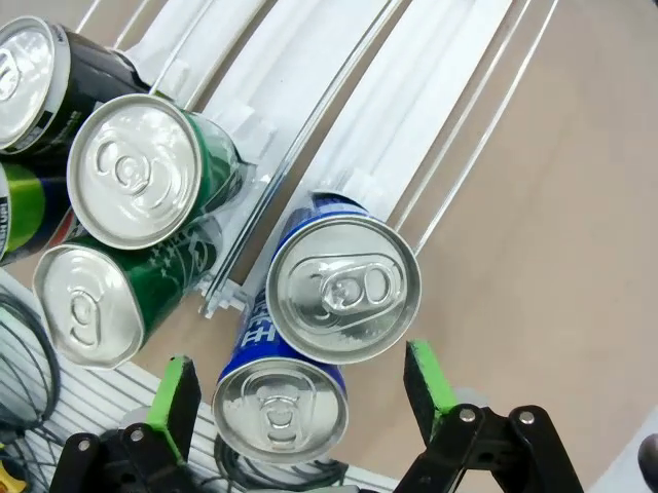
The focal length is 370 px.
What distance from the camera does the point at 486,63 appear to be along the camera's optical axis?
239 mm

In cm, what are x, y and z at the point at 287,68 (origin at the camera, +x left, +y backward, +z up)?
(2.8, -22.4, 12.2)

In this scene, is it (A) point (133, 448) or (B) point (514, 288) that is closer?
(A) point (133, 448)

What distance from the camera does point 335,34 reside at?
22.2 cm

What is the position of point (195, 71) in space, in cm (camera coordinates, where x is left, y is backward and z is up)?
(8.9, -21.8, 12.2)

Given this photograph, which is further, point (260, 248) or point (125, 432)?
point (260, 248)

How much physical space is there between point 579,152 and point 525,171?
0.06 meters

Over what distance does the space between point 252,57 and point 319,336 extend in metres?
0.19

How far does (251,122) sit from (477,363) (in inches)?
10.15

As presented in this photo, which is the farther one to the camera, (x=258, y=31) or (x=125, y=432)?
(x=258, y=31)

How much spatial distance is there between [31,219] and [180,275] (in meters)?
0.07

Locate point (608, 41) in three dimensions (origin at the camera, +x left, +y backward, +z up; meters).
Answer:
(-0.264, -0.239, 0.201)

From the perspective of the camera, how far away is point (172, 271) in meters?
0.15

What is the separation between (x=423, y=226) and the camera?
26.3 centimetres

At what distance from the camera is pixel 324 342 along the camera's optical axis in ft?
0.40

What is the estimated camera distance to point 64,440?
444 mm

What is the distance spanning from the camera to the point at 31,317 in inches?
15.59

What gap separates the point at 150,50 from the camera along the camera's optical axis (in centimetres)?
21.1

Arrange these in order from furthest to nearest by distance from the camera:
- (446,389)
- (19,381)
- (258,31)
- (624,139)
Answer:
(19,381), (624,139), (258,31), (446,389)

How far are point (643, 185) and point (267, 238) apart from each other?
359 mm

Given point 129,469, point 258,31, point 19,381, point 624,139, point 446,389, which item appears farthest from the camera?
point 19,381

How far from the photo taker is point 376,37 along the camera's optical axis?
0.741 ft

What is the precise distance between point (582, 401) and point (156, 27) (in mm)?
524
